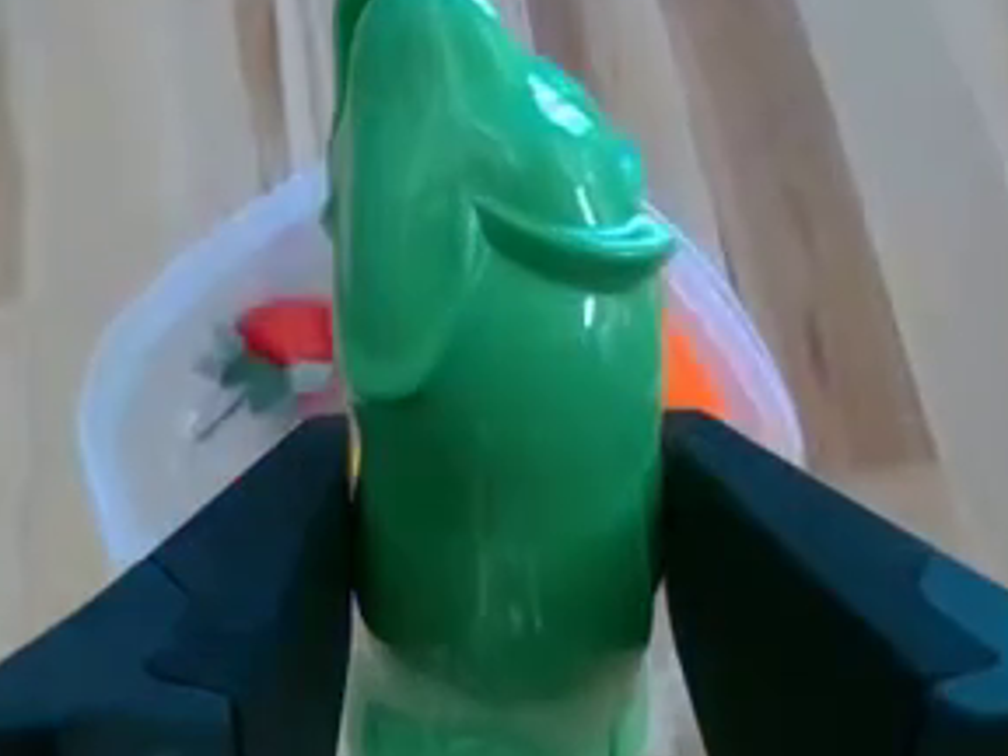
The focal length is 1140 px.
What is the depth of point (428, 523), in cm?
9.1
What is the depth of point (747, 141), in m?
0.358
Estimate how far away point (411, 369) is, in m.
0.088
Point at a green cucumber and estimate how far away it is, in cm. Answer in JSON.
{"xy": [474, 267], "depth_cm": 8.7}
